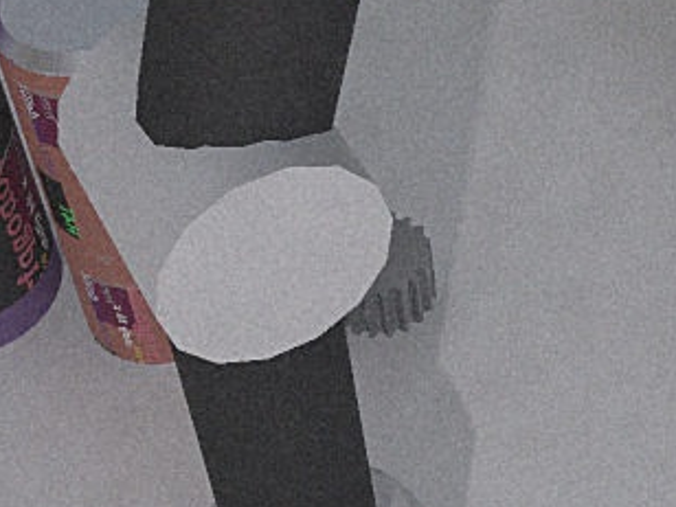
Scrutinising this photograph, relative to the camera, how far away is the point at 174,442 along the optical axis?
0.602 m

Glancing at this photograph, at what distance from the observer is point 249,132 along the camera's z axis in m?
0.386

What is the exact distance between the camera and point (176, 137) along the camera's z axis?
0.391m

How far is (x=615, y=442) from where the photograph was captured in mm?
582
